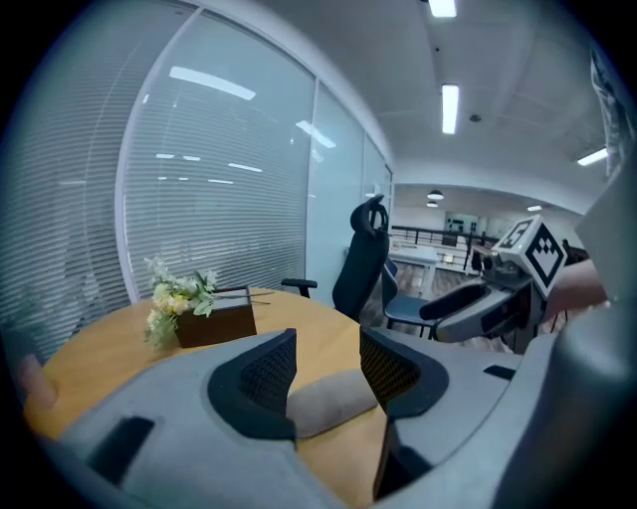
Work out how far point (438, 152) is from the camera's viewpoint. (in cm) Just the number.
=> 245.4
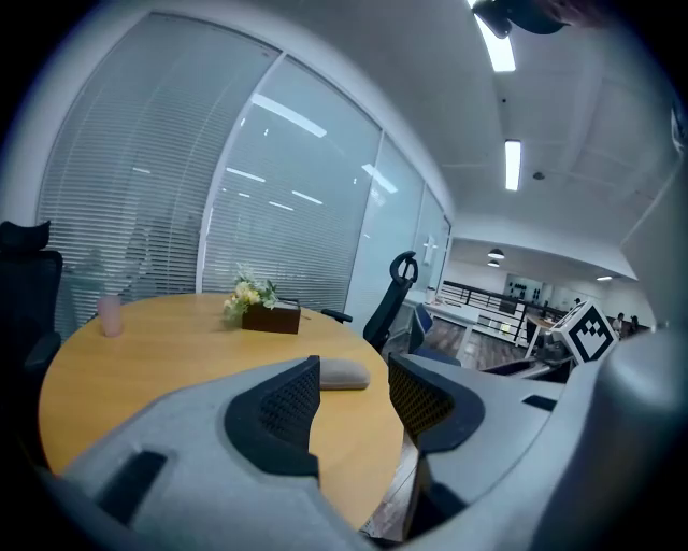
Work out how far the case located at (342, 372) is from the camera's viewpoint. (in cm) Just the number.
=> 34.4
